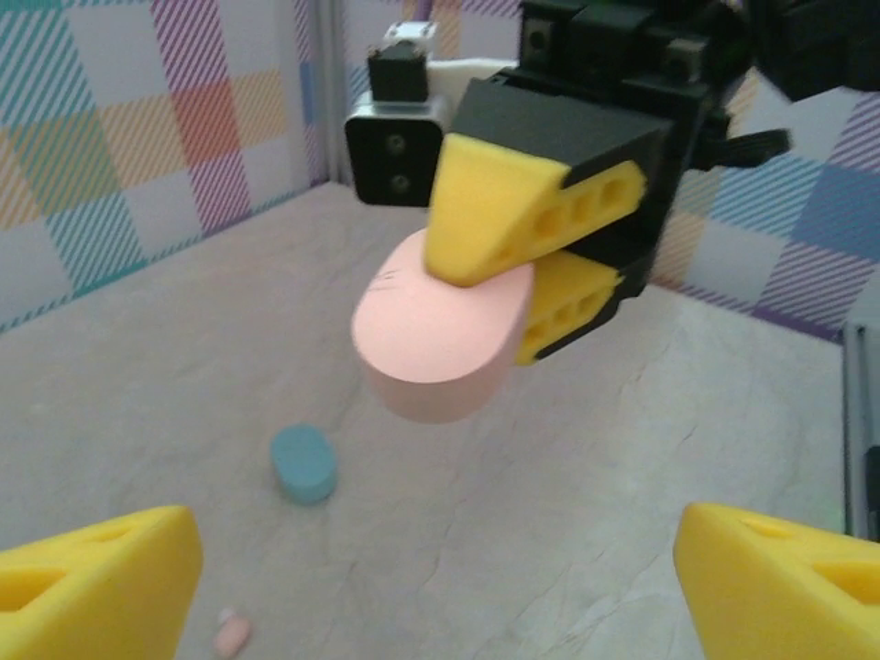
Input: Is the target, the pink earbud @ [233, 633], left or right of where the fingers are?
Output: Left.
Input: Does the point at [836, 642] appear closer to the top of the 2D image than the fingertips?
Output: No.
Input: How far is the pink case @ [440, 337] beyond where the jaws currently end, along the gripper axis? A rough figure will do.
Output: 5 cm.
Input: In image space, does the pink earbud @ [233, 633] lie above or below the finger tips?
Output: Below.
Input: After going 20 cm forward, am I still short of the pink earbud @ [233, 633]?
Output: No.
